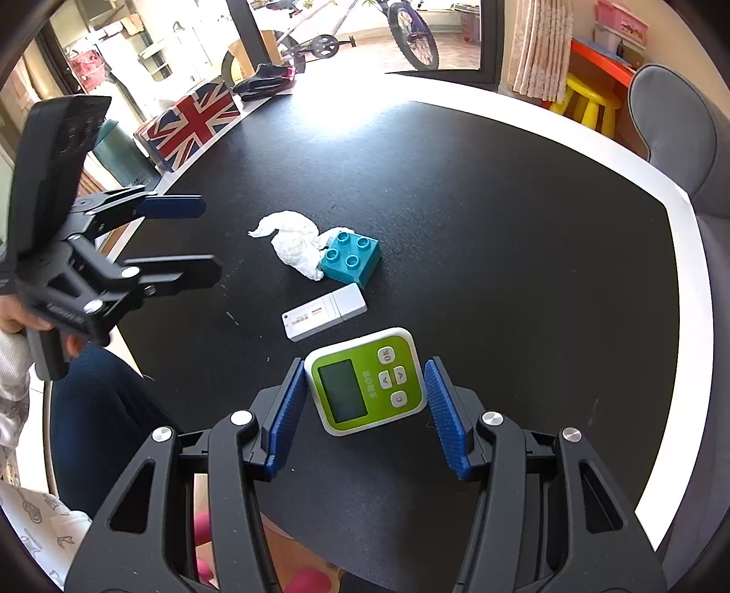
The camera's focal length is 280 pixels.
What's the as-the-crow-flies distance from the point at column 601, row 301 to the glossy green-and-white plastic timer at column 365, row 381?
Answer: 0.188 metres
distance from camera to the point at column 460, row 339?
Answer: 0.170 metres
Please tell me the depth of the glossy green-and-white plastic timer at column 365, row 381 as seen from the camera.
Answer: 0.112 metres
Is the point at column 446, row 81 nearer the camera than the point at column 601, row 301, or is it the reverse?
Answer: the point at column 601, row 301
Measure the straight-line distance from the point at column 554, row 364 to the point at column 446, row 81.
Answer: 1.447 metres
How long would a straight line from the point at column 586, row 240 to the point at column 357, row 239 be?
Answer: 0.193 metres
